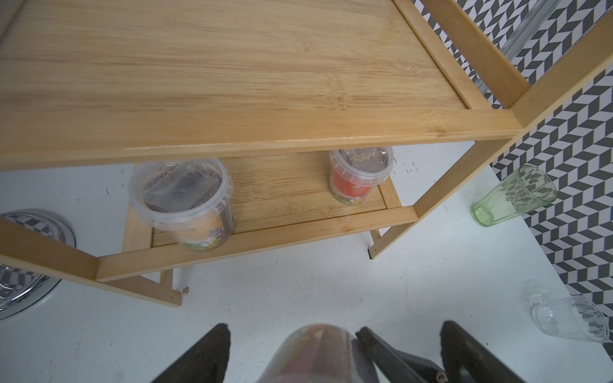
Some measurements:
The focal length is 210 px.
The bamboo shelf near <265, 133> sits eleven centimetres from the camera.
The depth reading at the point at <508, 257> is fifty-one centimetres.
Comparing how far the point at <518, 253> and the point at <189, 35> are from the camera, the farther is the point at <518, 253>.
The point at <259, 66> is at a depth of fourteen centimetres.
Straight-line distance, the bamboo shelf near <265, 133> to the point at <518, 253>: sixty-seven centimetres.
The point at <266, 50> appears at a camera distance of fourteen centimetres.
